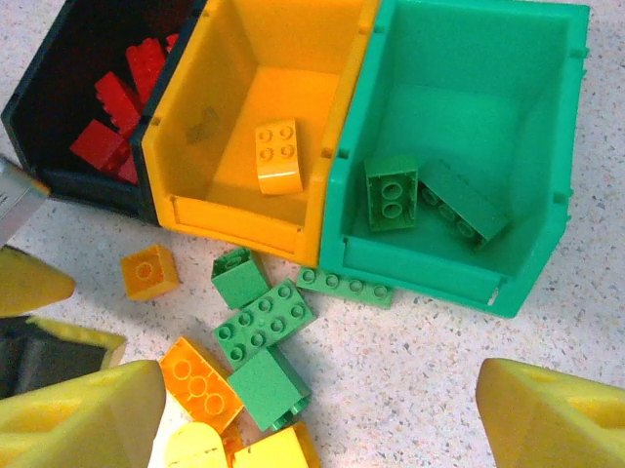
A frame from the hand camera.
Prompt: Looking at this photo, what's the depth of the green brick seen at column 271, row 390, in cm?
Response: It's 22.9 centimetres away.

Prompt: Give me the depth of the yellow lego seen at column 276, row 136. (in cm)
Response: Estimated at 29.2 centimetres.

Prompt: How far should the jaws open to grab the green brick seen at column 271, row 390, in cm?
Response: My estimate is 3.6 centimetres.

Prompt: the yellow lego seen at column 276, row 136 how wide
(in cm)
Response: About 3.2 centimetres across.

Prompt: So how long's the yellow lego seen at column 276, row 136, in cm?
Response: I make the yellow lego seen at column 276, row 136 about 5.7 centimetres.

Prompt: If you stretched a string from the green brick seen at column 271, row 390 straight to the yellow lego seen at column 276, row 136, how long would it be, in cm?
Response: Approximately 18.0 centimetres.

